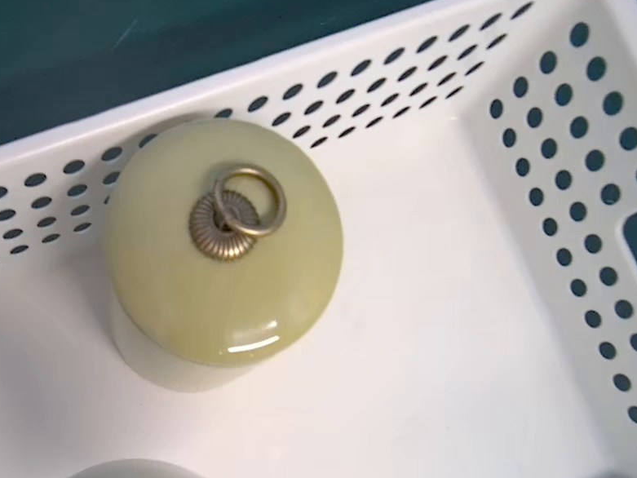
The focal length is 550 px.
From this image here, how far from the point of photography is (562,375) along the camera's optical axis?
0.308m

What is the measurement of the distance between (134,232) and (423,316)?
16.8cm

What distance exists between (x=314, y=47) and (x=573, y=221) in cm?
14.7

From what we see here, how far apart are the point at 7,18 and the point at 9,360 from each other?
0.165 metres

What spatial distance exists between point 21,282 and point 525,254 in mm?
247

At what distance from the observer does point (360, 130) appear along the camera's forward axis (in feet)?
0.967

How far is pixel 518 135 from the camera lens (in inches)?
12.20

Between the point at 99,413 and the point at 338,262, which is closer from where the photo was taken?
the point at 338,262

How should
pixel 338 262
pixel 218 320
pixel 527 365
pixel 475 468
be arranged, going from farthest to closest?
pixel 527 365, pixel 475 468, pixel 338 262, pixel 218 320

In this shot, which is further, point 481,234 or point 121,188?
point 481,234

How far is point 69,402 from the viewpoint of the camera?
8.60 inches

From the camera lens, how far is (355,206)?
29.5 centimetres

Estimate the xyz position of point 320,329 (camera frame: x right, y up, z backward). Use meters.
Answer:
(0.000, -0.041, -0.270)

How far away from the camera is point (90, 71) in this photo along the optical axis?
275 mm

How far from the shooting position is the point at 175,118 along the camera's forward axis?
0.665ft

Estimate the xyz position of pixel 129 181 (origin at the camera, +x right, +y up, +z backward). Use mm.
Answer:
(-60, 18, -172)

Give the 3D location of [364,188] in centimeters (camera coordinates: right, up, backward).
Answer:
(1.8, 2.1, -30.0)

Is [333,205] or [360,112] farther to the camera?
[360,112]

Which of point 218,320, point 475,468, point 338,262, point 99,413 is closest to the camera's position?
point 218,320

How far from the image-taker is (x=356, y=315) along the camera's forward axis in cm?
27.9

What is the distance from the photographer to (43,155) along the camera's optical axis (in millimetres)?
178

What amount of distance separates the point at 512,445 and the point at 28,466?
0.227 meters

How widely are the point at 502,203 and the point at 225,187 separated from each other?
0.187 m
